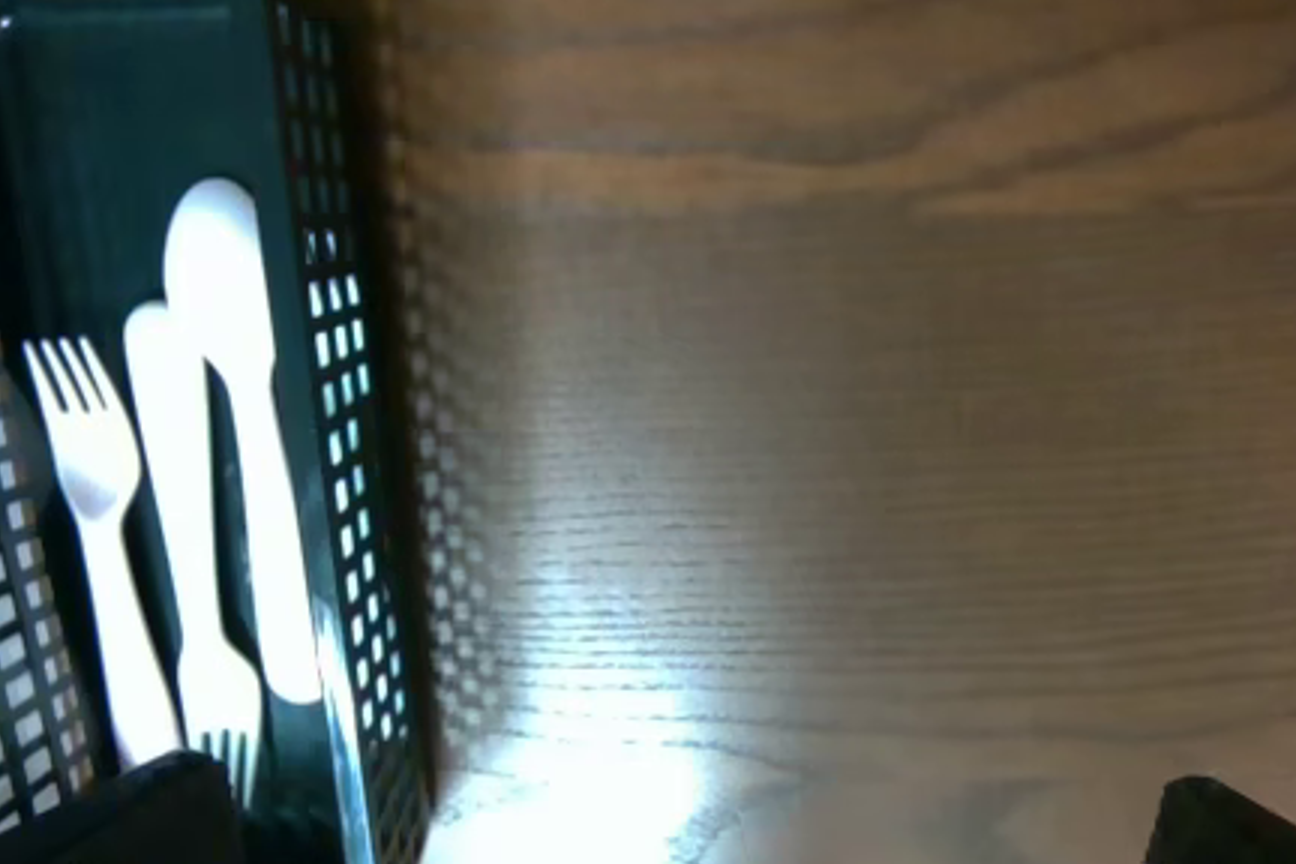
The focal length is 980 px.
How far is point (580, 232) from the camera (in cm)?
27.8
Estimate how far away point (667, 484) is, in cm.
29.7
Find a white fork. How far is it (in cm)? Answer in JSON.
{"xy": [88, 430], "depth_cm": 28.6}
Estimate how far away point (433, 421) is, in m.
0.294
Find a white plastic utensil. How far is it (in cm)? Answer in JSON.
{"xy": [217, 268], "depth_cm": 27.3}
